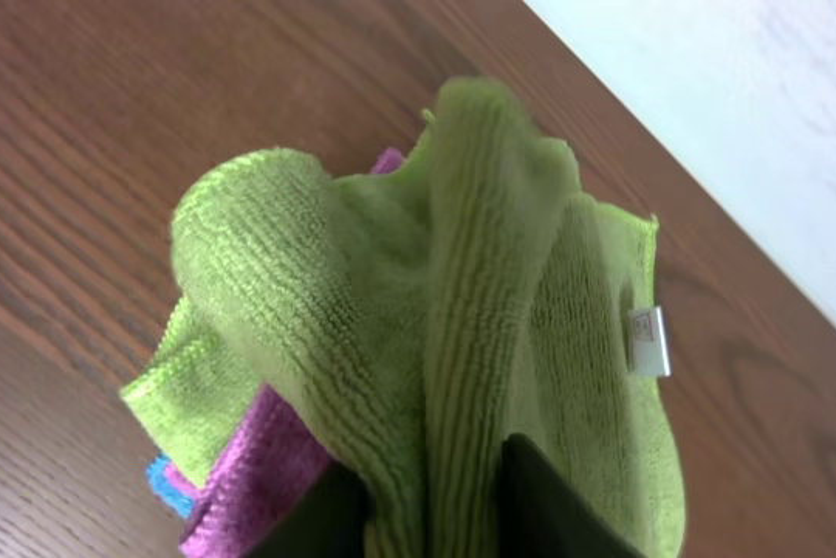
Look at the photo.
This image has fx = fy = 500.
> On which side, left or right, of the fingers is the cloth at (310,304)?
Left.
